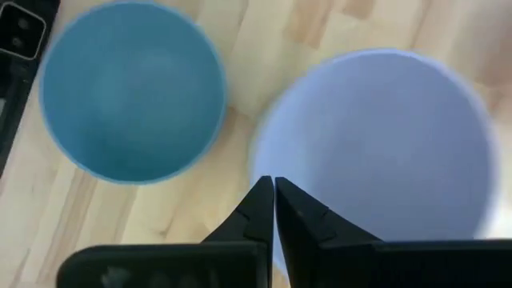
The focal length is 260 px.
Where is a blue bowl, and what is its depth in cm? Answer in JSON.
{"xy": [131, 88], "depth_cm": 26.2}
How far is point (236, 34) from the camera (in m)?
0.28
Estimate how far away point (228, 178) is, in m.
0.28
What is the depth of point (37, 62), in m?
0.26
